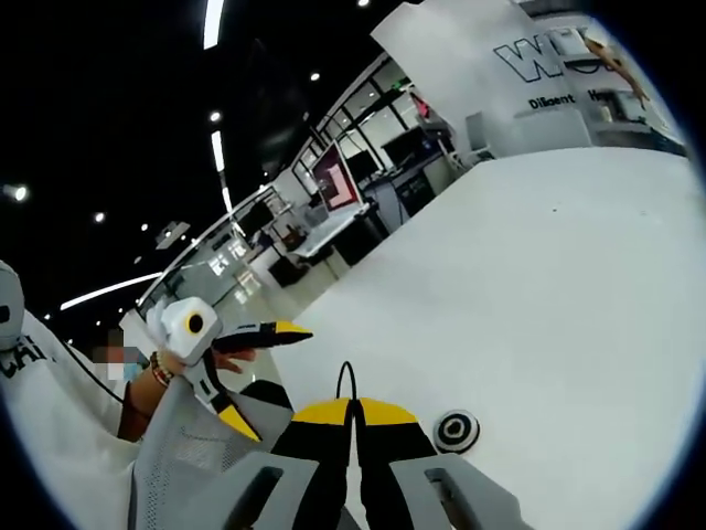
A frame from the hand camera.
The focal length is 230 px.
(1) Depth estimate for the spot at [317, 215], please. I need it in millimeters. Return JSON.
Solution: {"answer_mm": 4568}
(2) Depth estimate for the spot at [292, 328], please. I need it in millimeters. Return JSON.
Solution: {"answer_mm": 285}
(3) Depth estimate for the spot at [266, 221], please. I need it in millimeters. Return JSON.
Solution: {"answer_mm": 3581}
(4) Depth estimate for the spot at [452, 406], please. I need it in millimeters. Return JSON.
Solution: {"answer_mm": 200}
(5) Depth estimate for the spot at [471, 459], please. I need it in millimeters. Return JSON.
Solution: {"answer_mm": 142}
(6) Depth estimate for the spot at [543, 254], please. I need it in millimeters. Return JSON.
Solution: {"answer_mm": 275}
